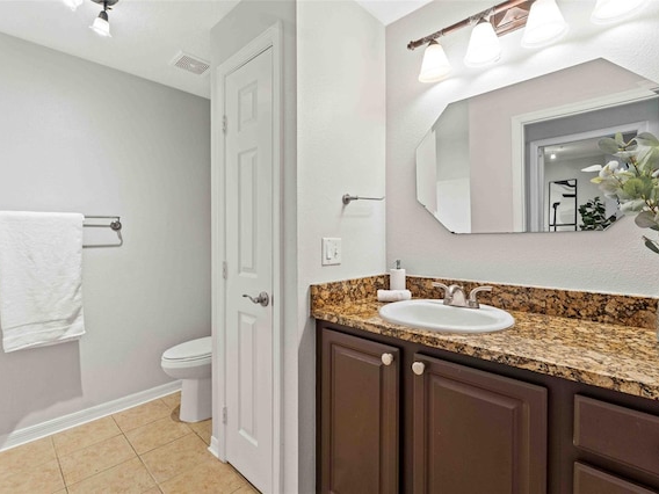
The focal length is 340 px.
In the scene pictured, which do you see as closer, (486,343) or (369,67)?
(486,343)

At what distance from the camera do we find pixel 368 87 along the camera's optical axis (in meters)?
1.72

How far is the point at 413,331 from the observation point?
1.08 meters

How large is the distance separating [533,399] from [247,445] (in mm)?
1369

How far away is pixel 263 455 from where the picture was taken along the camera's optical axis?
156 centimetres

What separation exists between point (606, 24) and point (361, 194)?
1.12 meters

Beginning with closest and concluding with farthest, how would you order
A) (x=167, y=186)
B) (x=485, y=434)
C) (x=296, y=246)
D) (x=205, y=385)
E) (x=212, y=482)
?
1. (x=485, y=434)
2. (x=296, y=246)
3. (x=212, y=482)
4. (x=205, y=385)
5. (x=167, y=186)

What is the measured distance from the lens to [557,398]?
81 centimetres

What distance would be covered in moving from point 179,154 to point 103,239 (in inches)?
33.4

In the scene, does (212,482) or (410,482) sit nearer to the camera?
(410,482)

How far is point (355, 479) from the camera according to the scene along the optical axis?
4.12 feet

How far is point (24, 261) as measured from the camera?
1981mm

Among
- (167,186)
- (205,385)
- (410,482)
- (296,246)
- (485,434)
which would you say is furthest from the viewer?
(167,186)

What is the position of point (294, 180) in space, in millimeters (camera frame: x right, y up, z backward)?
(-144, 276, -1390)

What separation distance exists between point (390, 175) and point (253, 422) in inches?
56.3

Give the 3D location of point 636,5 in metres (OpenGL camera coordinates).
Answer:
(1.03, 0.81, -1.09)

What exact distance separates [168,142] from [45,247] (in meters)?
1.11

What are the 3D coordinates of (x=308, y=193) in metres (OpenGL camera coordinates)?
(-0.09, 0.23, -1.41)

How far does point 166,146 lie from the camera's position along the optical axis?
264 cm

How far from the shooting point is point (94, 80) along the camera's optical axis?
229 centimetres

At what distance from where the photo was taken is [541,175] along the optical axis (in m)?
1.33

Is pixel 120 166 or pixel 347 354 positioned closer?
pixel 347 354

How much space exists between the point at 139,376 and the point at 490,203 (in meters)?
2.61
